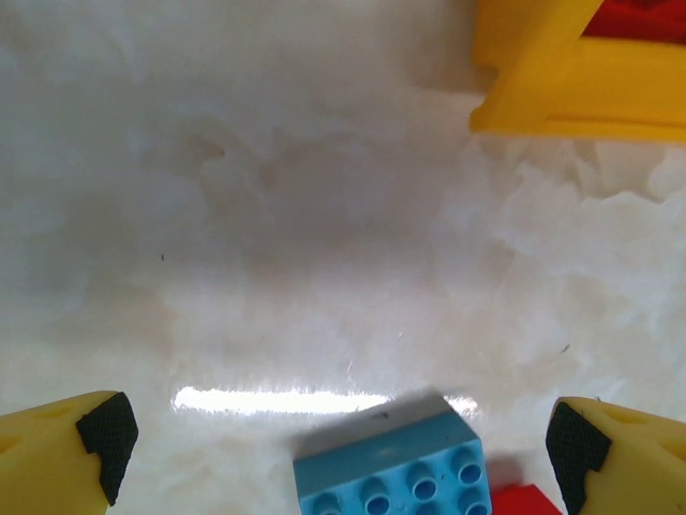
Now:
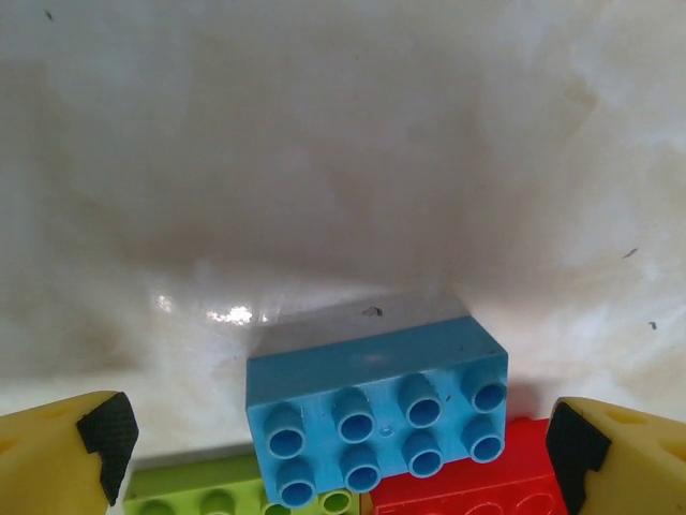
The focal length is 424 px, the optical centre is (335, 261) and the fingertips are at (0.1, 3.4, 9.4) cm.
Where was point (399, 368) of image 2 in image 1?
[404, 457]
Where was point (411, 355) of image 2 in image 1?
[412, 446]
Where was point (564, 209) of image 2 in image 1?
[508, 326]
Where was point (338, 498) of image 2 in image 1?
out of view
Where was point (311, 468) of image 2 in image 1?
out of view
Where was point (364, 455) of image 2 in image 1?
out of view
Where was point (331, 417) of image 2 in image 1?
[359, 500]
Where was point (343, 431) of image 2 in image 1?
[368, 510]
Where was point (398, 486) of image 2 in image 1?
out of view
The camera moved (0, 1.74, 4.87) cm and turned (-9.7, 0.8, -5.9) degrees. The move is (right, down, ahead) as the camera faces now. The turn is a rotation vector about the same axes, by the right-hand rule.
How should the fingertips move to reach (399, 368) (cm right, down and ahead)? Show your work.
In image 1: (404, 457)
Lens distortion: small
Corrected for the turn = (404, 457) rotated by (9.7, -0.8, 5.9) degrees = (378, 381)
Parallax in x = 378 - 399 = -21 px
Pixels from centre = 378 - 335 = 43 px
Depth = (focal length * move right - pixels from centre * move ahead) / parallax = (424 * 0 - 43 * 4.87) / (-21) = (0 - 209.41) / (-21) = -209.41 / (-21) = 10.0 cm
Right of the camera = (x - centre x) * depth / focal length = (399 - 335) * 10.0 / 424 = 1.5 cm
Down from the camera = (y - centre y) * depth / focal length = (368 - 261) * 10.0 / 424 = 2.5 cm
Offset = (right, down, depth) - fingertips = (1.5, 2.5, 10.0) - (0.1, 3.4, 9.4) = (1.4, -0.9, 0.6) cm
Would the fingertips close on that exact spot? maybe
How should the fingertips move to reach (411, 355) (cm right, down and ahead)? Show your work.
In image 1: (412, 446)
Lens distortion: small
Corrected for the turn = (412, 446) rotated by (9.7, -0.8, 5.9) degrees = (387, 372)
Parallax in x = 387 - 411 = -24 px
Pixels from centre = 387 - 335 = 52 px
Depth = (focal length * move right - pixels from centre * move ahead) / parallax = (424 * 0 - 52 * 4.87) / (-24) = (0 - 253.24) / (-24) = -253.24 / (-24) = 10.6 cm
Right of the camera = (x - centre x) * depth / focal length = (411 - 335) * 10.6 / 424 = 1.9 cm
Down from the camera = (y - centre y) * depth / focal length = (355 - 261) * 10.6 / 424 = 2.4 cm
Offset = (right, down, depth) - fingertips = (1.9, 2.4, 10.6) - (0.1, 3.4, 9.4) = (1.8, -1.0, 1.2) cm
Would the fingertips close on that exact spot? maybe
